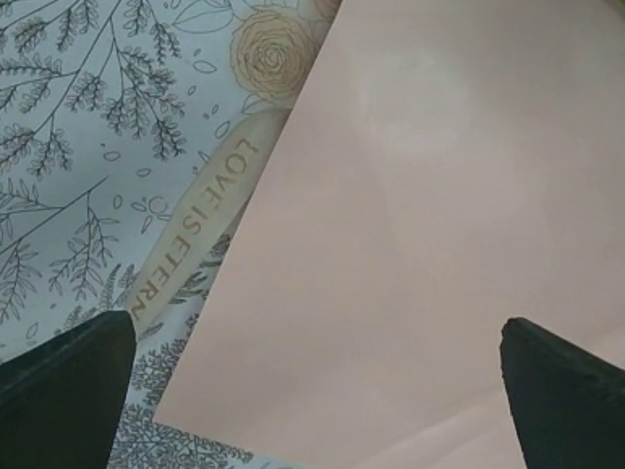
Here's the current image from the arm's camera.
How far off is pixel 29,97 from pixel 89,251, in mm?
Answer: 71 mm
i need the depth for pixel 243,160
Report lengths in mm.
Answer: 288 mm
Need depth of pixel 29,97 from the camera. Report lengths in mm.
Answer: 272 mm
